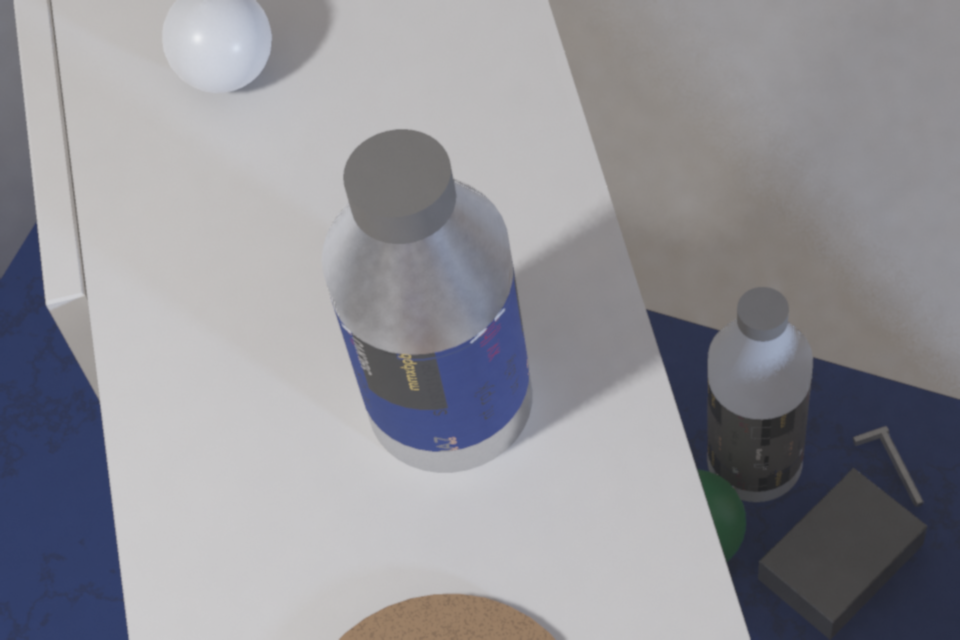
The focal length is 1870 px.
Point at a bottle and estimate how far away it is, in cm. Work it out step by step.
Position in the image: (428, 306)
Opposite edges: (336, 315), (516, 285)
Span in the image = √((516 − 336)² + (315 − 285)²) = 182 px
True span ≈ 5.4 cm
Depth = focal length × true span / span in the image = 1870 × 5.4 / 182 = 55.5 cm
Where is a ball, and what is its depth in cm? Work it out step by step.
Position in the image: (216, 42)
Opposite edges: (163, 46), (270, 46)
Span in the image = 270 − 163 = 107 px
True span ≈ 3.9 cm
Depth = focal length × true span / span in the image = 1870 × 3.9 / 107 = 68.2 cm
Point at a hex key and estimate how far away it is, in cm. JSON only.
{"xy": [894, 459], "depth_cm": 123.7}
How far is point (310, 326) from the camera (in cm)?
64.1
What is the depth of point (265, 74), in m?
0.702
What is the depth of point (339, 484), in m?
0.608
